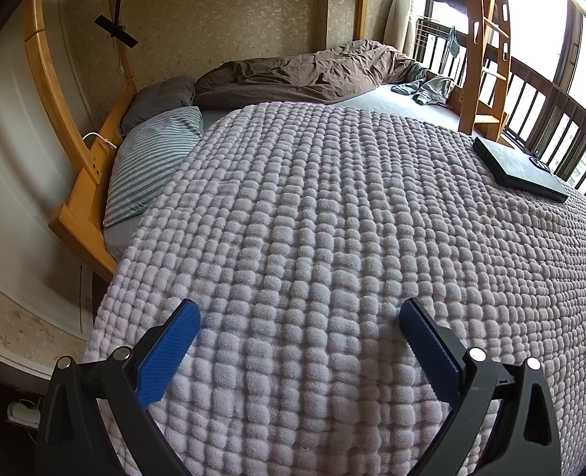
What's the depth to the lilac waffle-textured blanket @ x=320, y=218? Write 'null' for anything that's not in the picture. 14.2 cm
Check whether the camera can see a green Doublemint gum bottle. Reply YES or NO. NO
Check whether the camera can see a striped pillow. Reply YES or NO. YES
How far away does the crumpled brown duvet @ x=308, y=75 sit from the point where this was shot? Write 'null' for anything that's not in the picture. 124.3 cm
